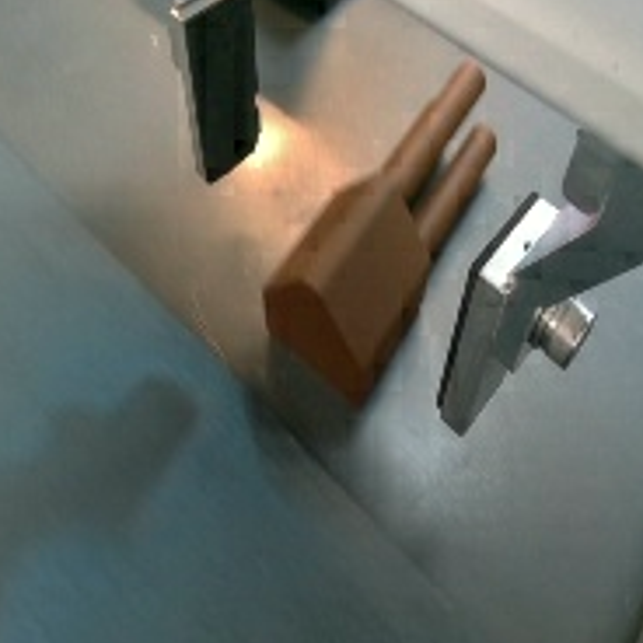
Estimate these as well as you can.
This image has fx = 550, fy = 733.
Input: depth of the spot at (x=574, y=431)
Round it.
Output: approximately 18 centimeters
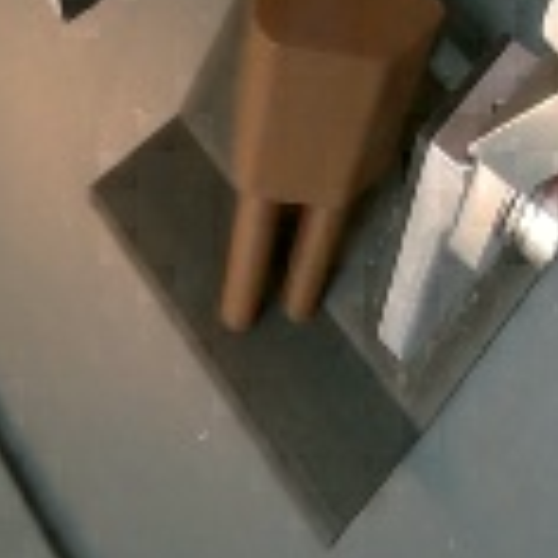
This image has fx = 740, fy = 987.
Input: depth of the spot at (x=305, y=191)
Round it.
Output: approximately 18 centimeters
